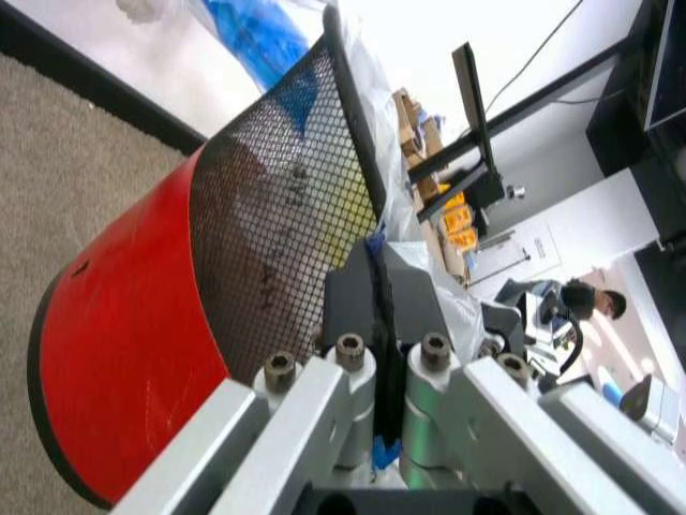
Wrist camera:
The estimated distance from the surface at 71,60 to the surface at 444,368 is 54.6 cm.
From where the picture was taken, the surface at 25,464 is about 31.9 cm away.
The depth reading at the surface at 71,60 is 43.7 cm.
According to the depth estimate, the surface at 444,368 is 8.9 cm from the camera.
